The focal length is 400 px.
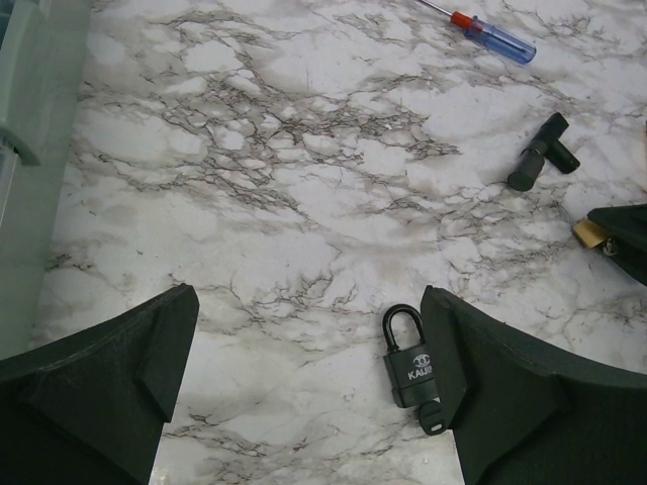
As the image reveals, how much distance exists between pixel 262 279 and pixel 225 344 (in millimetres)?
65

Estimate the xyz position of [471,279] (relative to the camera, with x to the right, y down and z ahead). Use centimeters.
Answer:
(15.2, 3.4, 41.6)

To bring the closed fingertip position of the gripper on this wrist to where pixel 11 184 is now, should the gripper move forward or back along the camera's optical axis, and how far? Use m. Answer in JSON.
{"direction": "forward", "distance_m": 0.087}

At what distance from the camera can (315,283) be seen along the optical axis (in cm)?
37.6

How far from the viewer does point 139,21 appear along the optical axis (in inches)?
15.91

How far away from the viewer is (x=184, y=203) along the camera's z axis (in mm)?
367

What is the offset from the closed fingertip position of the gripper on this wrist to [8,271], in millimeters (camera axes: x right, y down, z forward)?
(-198, -4, 103)

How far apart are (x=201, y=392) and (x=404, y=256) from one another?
0.749 feet

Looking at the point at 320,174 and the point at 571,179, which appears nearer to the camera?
the point at 320,174

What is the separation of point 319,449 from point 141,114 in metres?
0.350

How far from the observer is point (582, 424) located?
0.059 metres

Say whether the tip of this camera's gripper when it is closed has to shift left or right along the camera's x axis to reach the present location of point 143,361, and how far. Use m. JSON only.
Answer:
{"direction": "left", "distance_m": 0.043}

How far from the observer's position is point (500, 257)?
1.415 ft

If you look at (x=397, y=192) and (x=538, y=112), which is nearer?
(x=397, y=192)

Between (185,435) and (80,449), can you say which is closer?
(80,449)

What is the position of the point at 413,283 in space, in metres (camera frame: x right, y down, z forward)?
(0.088, 0.036, 0.399)

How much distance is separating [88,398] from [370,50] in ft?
1.563

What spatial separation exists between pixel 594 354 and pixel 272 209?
0.380m

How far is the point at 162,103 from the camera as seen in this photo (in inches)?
15.22

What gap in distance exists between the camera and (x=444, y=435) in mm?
367

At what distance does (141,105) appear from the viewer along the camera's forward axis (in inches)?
15.01

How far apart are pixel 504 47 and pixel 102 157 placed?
19.36 inches

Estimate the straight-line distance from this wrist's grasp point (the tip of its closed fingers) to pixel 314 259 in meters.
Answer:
0.233

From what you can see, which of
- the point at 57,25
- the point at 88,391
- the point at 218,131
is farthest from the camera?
the point at 218,131

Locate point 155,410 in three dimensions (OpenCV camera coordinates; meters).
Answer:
(-0.050, 0.048, 0.115)

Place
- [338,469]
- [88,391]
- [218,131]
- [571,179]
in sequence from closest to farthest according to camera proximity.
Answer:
1. [88,391]
2. [338,469]
3. [218,131]
4. [571,179]

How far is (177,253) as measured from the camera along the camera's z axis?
0.354 m
